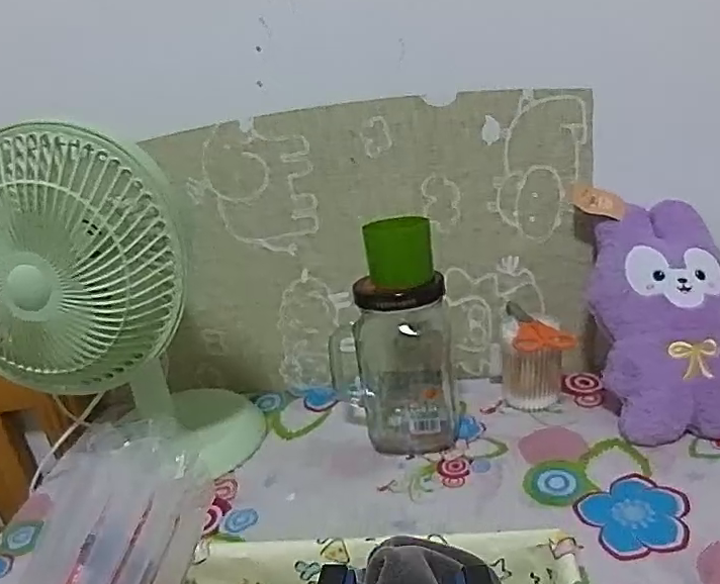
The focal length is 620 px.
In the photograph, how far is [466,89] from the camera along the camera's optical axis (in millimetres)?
543

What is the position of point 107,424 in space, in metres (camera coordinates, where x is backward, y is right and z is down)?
(-0.596, -0.262, 0.127)

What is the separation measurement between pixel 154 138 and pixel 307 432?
32.7cm

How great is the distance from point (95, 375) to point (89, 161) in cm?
16.3

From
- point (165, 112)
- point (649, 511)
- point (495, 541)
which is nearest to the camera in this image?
point (495, 541)

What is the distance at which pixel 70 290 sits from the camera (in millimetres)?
393

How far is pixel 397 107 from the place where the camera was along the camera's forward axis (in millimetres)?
556

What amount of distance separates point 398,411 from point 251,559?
23.7 centimetres

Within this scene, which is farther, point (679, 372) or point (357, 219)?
point (357, 219)

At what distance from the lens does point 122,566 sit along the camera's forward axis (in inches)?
5.07

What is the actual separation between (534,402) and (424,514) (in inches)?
6.85

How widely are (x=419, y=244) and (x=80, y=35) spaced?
1.368ft

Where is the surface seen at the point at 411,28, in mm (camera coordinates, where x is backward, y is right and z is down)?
(-531, 42, -242)

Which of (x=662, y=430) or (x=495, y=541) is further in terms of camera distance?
(x=662, y=430)

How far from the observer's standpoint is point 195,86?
1.865 ft

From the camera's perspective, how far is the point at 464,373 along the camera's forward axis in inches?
24.56

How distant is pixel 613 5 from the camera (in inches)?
19.57

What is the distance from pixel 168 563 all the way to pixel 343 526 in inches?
11.84

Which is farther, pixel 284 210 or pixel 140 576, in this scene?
pixel 284 210

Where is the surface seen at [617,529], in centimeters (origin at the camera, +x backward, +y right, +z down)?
(-36.8, 17.2, 15.4)

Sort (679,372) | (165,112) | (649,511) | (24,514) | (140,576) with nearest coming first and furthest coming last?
(140,576) < (649,511) < (679,372) < (24,514) < (165,112)

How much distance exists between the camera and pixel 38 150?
1.229 ft

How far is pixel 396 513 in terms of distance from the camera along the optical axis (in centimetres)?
42.6
